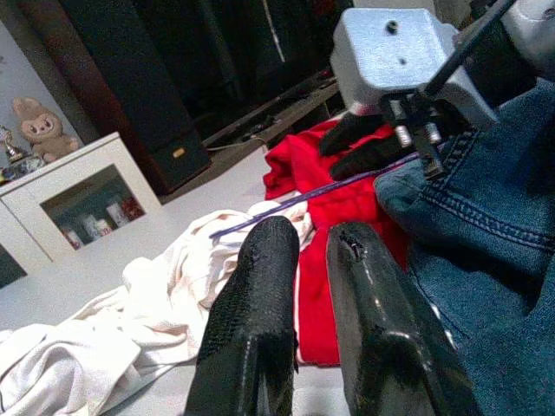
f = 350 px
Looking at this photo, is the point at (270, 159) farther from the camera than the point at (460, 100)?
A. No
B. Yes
B
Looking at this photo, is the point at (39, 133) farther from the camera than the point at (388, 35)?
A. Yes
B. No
A
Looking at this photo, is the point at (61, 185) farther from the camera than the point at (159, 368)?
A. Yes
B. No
A
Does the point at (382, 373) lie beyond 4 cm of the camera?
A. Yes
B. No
A
